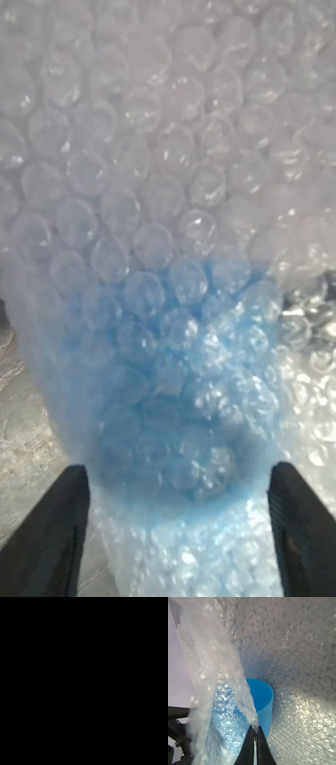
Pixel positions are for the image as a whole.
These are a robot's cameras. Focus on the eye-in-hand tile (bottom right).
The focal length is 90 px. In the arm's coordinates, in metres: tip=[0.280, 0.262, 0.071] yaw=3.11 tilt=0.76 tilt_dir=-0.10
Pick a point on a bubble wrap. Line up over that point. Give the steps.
Bubble wrap: pixel (308, 655)
Where the gripper would land: (266, 720)
Offset right in the image ≈ 0.017 m
Offset up in the image ≈ 0.067 m
Image right, in the arm's axes = (cos(yaw), sin(yaw)) = (cos(3.11), sin(3.11)) = (-1.000, 0.032)
Image up, in the arm's axes = (-sin(yaw), cos(yaw)) = (-0.032, -1.000)
Move = offset right × image right + offset up × image up = 0.017 × (-1.000, 0.032) + 0.067 × (-0.032, -1.000) = (-0.019, -0.066) m
New position = tip + move = (0.280, 0.262) + (-0.019, -0.066) = (0.261, 0.196) m
Length of the move = √((-0.019)² + (-0.066)²) = 0.069 m
Lined up before the move (within 0.02 m)? 0.069 ≥ 0.02, so no
